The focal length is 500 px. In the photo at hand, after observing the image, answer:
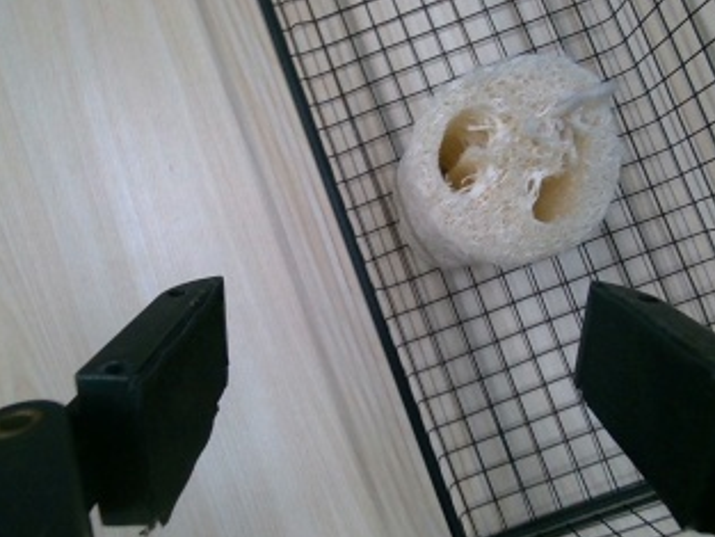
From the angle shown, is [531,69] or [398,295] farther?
[398,295]

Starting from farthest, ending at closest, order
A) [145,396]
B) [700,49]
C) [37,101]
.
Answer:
[37,101], [700,49], [145,396]

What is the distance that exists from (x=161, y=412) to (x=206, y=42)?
218 mm

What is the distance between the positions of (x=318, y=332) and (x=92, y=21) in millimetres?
189

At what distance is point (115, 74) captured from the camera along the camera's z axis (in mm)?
240

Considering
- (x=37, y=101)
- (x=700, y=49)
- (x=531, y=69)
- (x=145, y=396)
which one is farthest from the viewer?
(x=37, y=101)

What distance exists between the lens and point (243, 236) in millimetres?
232

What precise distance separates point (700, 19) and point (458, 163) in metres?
0.164

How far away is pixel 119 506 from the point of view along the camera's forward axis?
0.068 m

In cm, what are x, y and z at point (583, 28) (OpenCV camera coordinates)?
(10.5, -11.2, 23.0)

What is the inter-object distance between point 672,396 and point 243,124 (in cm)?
21.0

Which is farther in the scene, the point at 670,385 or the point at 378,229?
the point at 378,229

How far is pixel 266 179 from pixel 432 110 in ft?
0.351

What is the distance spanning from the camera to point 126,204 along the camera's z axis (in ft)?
0.773

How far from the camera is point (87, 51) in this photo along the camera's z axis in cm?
24.2

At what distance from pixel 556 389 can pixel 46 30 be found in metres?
0.299

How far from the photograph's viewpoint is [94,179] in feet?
0.778

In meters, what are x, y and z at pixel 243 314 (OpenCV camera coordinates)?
(-0.053, 0.021, 0.230)

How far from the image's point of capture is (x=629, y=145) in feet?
0.743

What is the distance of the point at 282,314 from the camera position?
0.229m

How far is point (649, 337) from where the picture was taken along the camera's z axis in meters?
0.079

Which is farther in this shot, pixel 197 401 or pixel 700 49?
pixel 700 49

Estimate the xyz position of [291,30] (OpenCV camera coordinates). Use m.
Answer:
(-0.032, -0.114, 0.237)
